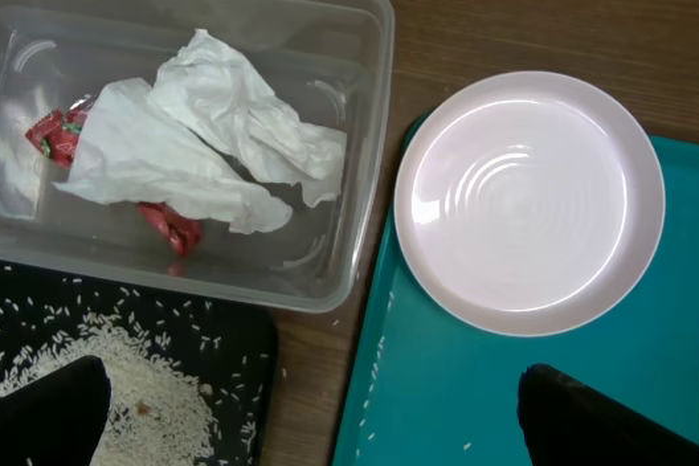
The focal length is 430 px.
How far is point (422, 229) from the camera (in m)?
0.32
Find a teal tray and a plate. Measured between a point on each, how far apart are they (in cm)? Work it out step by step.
Teal tray: at (434, 408), depth ≈ 32.2 cm
Plate: at (531, 188), depth ≈ 32.2 cm
Gap in the image plane ≈ 18.0 cm
Depth gap = 32.2 − 32.2 = 0.0 cm
Total distance = √(gap in the image plane² + depth gap²) = √(18.0² + 0.0²) = 18.0 cm
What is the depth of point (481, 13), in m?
0.34
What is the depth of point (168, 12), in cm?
31.8
